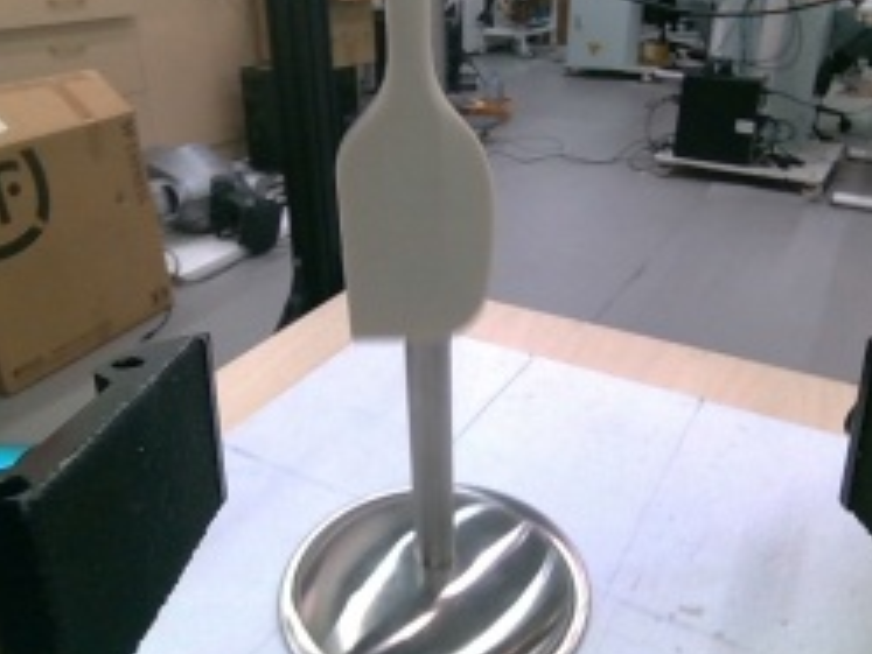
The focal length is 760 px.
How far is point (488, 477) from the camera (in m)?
0.445
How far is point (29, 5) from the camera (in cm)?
242.2
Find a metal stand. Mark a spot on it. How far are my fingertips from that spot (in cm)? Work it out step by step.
Where the fingertips would meet: at (523, 389), depth ≈ 11.4 cm
Metal stand: at (436, 596), depth ≈ 35.7 cm
Forward = object depth - fingertip depth = 35.7 - 11.4 = 24.3 cm
Right of the fingertips ≈ -2.0 cm
Down from the fingertips ≈ 11.3 cm
Total distance = √(forward² + right² + down²) = √(24.3² + (-2.0)² + 11.3²) = 26.9 cm
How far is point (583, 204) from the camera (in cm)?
283.4
